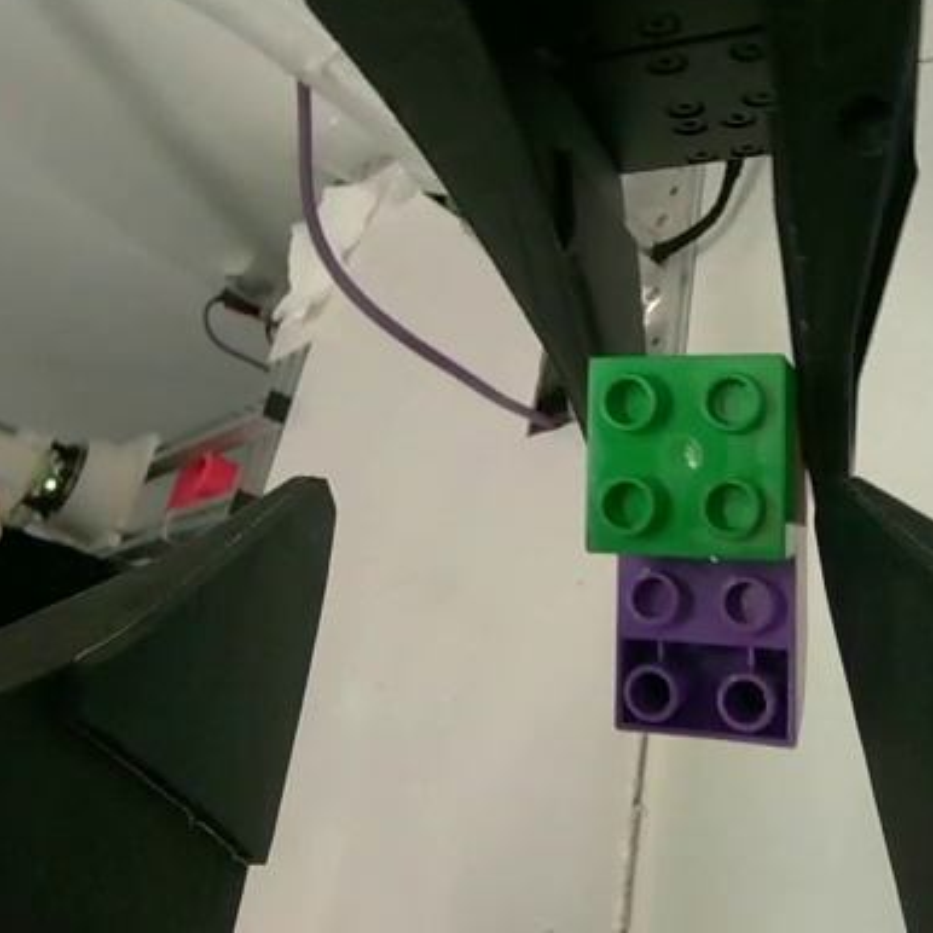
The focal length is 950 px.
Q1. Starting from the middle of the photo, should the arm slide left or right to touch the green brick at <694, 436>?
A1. right

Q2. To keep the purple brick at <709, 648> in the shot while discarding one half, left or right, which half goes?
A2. left

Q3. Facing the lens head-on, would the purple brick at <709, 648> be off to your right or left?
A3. left

